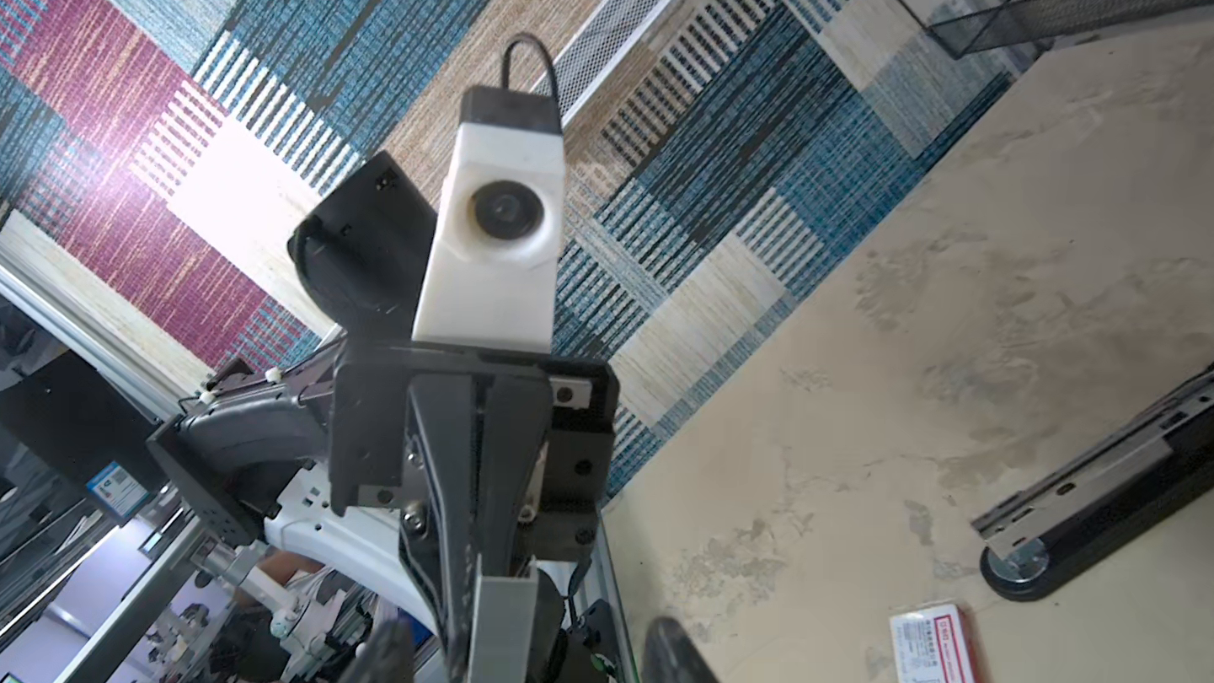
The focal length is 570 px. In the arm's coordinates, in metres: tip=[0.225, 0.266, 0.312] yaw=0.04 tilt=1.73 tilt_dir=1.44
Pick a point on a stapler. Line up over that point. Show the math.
Stapler: at (1146, 456)
Where the gripper would land: below the picture
Gap right in the picture ≈ 0.176 m
Gap up in the picture ≈ 0.182 m
Picture right, in the arm's axes = (cos(yaw), sin(yaw)) = (cos(0.04), sin(0.04)) = (0.999, 0.040)
Picture up, in the arm's axes = (-sin(yaw), cos(yaw)) = (-0.040, 0.999)
Move = gap right · picture right + gap up · picture up = 0.176 · (0.999, 0.040) + 0.182 · (-0.040, 0.999) = (0.169, 0.189) m
New position = tip + move = (0.225, 0.266) + (0.169, 0.189) = (0.394, 0.455) m
Distance to move = √(0.169² + 0.189²) = 0.254 m
Lined up before the move (within 0.02 m)? 0.254 ≥ 0.02, so no
